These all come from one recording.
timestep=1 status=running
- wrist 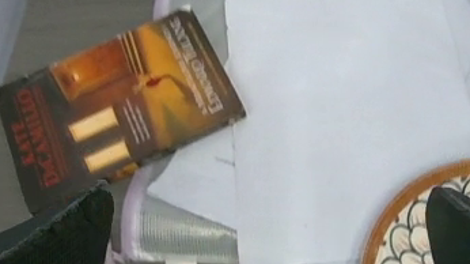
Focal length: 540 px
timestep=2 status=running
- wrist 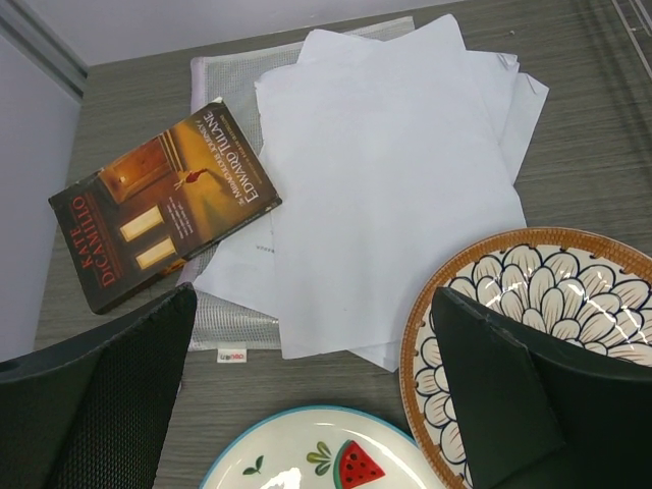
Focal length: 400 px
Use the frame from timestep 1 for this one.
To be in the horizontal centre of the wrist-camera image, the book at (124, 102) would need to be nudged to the right.
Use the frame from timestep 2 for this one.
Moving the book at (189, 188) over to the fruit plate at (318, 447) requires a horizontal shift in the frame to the right.
